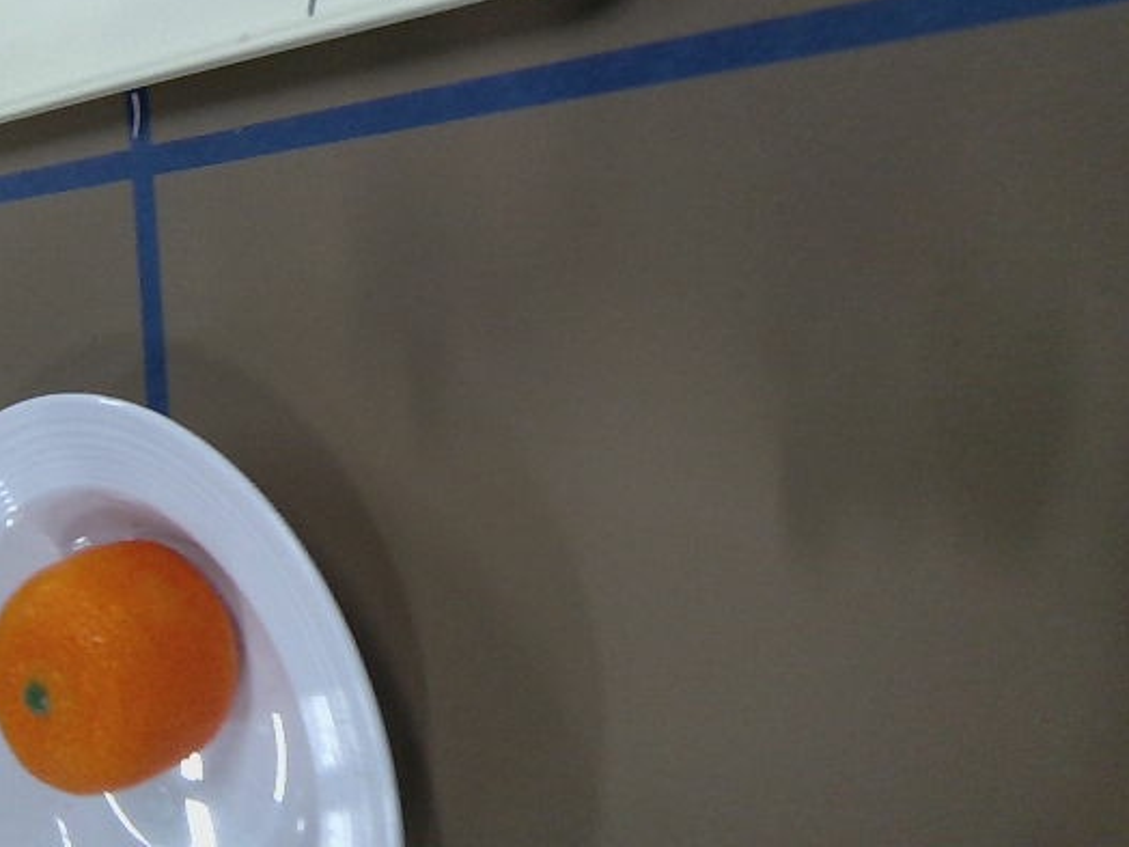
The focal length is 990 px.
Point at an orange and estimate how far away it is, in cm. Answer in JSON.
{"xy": [113, 658], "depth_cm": 26.7}
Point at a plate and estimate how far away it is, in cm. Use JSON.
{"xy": [61, 475], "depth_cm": 30.8}
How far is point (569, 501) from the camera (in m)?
0.269
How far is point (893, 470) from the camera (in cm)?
23.1
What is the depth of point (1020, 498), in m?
0.220
